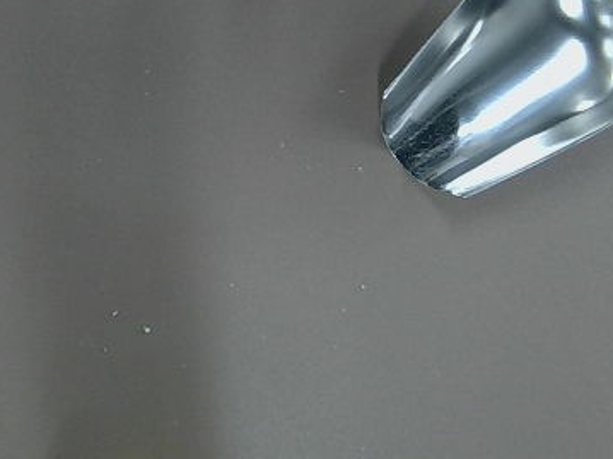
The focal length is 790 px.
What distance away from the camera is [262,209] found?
0.426 metres

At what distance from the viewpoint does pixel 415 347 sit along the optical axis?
0.435 meters

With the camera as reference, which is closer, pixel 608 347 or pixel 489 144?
pixel 489 144

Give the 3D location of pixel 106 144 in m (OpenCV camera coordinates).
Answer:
(-0.108, -0.046, 0.420)

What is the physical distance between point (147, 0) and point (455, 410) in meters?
0.276

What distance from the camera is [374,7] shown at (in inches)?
16.53

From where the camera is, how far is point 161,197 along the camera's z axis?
42.4 cm

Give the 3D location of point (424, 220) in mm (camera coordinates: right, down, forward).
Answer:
(63, -5, 430)

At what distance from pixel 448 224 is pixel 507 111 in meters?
0.068

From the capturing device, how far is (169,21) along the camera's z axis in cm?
41.6

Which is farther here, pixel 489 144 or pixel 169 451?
pixel 169 451

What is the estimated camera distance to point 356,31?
0.421m

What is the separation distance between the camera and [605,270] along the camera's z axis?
1.428 ft

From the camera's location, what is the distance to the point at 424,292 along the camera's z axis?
0.433m

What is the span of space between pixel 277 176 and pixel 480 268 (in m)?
0.120

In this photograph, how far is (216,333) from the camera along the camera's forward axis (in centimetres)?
43.0

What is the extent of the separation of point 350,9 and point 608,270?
0.197 m

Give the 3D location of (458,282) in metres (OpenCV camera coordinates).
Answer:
(0.081, 0.028, 0.433)

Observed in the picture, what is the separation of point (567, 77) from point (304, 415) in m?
0.224

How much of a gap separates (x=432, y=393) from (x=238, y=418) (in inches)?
4.15
